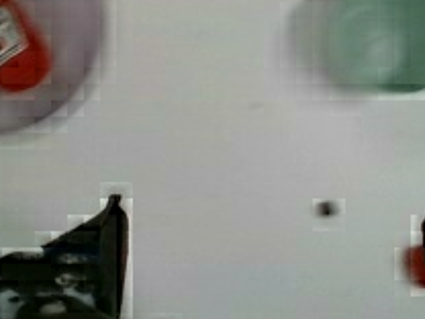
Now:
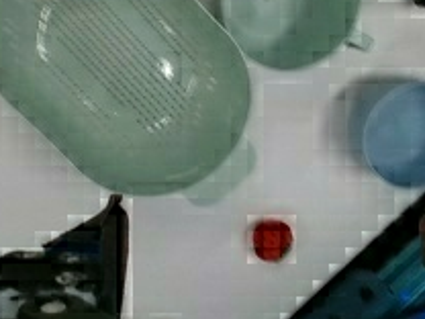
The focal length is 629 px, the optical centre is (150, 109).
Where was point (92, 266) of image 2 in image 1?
on the gripper
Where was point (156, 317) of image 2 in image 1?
hidden
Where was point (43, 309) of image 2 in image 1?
on the gripper
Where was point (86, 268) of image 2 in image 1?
on the gripper
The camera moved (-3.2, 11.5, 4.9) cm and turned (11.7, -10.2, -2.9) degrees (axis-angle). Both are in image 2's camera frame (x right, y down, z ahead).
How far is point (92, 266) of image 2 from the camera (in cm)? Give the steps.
In image 1: it moves with the camera, so can't triangulate
Depth by eye ≈ 11.9 cm
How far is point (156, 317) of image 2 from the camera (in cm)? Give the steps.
In image 1: hidden, so can't triangulate
Depth by eye ≈ 57.3 cm
